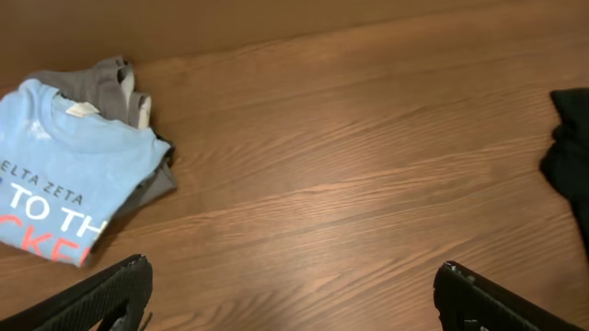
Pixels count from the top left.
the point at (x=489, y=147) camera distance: 62 cm
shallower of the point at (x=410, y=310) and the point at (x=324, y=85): the point at (x=410, y=310)
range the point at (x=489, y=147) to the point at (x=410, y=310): 37 cm
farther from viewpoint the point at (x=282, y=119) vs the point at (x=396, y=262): the point at (x=282, y=119)
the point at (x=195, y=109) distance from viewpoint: 63 cm
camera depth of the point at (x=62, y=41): 57 cm
